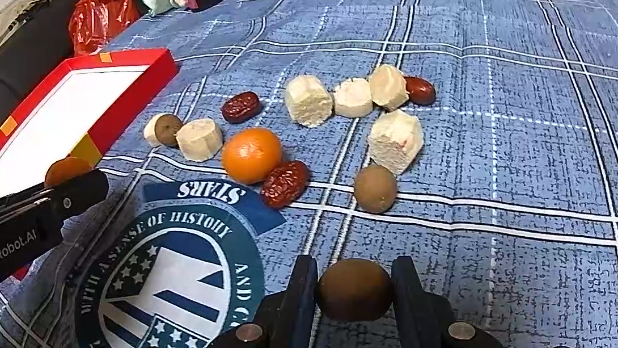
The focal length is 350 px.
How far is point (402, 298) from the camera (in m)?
0.094
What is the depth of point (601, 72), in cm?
22.5
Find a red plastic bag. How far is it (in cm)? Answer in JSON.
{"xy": [101, 17], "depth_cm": 75.4}
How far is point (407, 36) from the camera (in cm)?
28.8
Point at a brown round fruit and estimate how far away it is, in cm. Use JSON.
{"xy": [353, 288], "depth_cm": 10.4}
